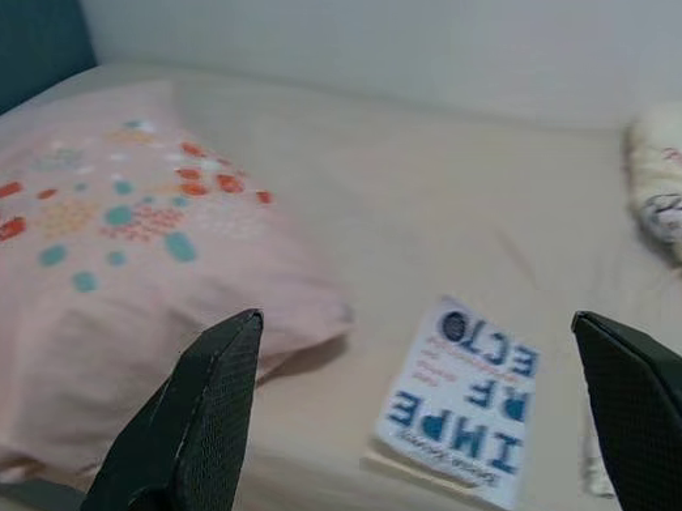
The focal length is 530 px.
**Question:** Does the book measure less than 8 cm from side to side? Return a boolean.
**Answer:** False

